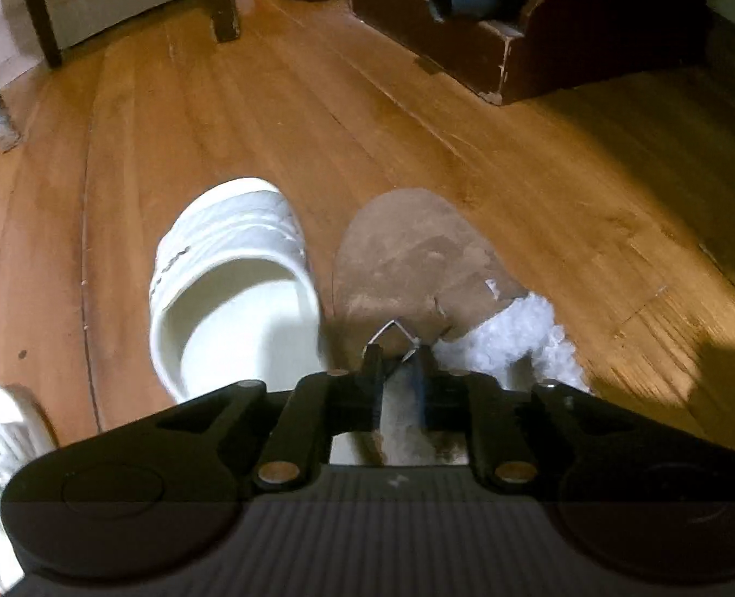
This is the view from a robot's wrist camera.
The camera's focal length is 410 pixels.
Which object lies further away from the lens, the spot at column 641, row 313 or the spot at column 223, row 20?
the spot at column 223, row 20
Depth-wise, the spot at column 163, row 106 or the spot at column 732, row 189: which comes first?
the spot at column 732, row 189
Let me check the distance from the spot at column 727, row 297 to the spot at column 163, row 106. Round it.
approx. 66 cm
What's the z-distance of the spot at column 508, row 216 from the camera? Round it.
approx. 30 cm
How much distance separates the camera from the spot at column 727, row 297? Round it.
approx. 24 cm
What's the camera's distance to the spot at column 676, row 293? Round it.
approx. 25 cm
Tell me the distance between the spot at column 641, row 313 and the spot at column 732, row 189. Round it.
approx. 24 cm
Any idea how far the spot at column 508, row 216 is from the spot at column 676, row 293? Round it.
approx. 16 cm
